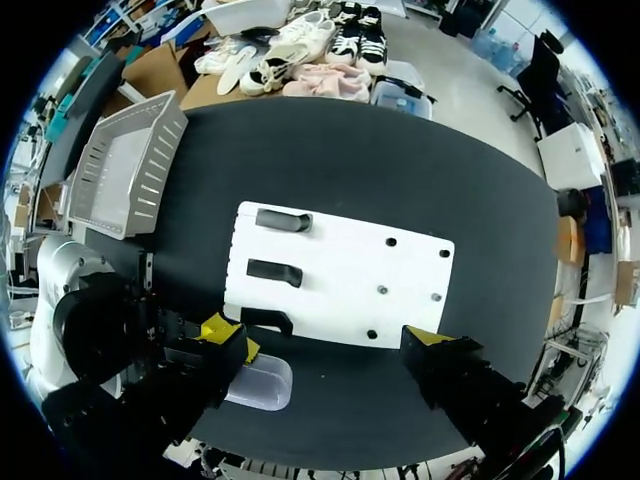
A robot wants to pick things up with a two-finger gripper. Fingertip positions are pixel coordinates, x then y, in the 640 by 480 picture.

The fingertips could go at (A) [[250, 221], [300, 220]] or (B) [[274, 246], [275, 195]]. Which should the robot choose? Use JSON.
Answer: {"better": "B", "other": "finger_hits_object"}

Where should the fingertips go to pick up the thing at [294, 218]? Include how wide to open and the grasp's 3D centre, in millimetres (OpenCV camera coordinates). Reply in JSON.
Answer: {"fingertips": [[283, 240], [289, 206]], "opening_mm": 43, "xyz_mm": [-46, -34, 251]}

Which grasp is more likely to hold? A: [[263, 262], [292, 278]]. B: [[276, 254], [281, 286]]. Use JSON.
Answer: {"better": "B", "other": "too_narrow"}

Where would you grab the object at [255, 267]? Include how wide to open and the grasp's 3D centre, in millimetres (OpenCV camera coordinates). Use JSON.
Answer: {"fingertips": [[275, 287], [280, 253]], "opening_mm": 42, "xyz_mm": [-56, 24, 250]}

